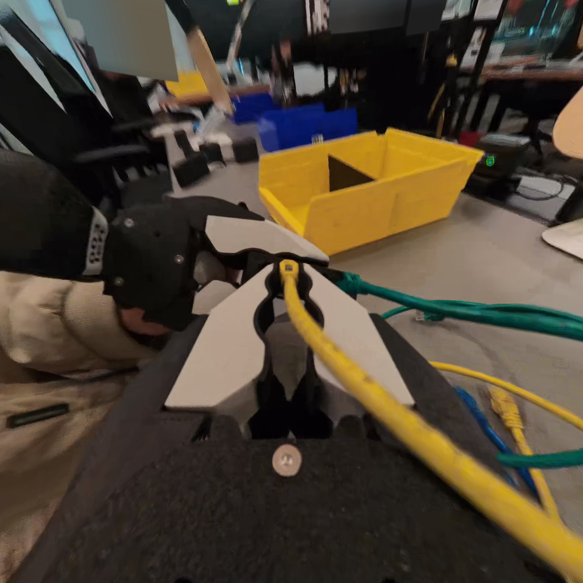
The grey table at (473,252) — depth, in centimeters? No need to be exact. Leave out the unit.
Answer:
36
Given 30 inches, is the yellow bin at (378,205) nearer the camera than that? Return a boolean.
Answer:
True
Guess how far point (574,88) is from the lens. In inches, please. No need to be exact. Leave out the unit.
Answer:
63
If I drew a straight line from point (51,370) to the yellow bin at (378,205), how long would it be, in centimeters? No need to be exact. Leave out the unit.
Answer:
41
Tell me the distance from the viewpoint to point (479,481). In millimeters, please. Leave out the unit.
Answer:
49
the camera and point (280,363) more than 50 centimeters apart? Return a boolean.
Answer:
False
